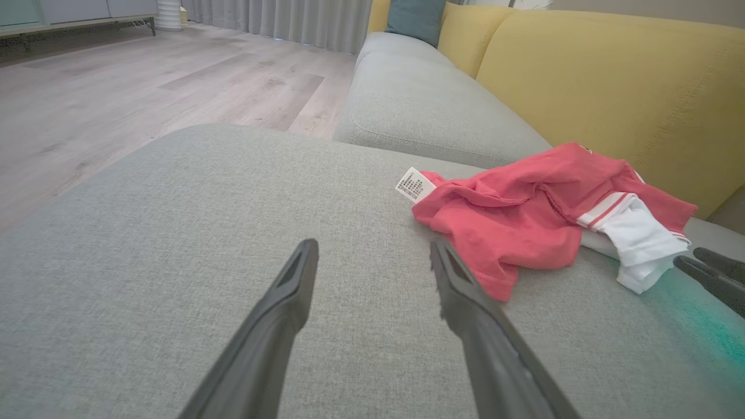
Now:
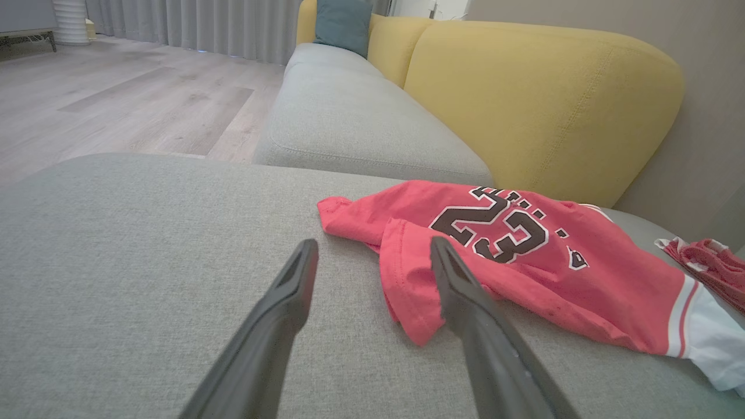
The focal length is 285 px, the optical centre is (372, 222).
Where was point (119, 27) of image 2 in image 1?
[207, 15]
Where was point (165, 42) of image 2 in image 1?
[246, 29]
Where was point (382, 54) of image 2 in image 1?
[455, 44]
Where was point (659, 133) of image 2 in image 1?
out of view
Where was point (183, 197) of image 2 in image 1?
[293, 164]
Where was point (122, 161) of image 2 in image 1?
[237, 130]
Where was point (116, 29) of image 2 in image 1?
[204, 17]
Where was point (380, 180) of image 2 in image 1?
[461, 166]
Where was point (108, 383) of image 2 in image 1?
[257, 301]
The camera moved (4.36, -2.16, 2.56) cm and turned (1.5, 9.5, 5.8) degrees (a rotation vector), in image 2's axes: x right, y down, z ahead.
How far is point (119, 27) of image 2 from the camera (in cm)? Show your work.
Match in image 1: (207, 15)
Lens distortion: too large to triangulate
Estimated depth ≈ 272.6 cm
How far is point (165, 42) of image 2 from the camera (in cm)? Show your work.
Match in image 1: (246, 29)
Lens distortion: too large to triangulate
Estimated depth ≈ 287.7 cm
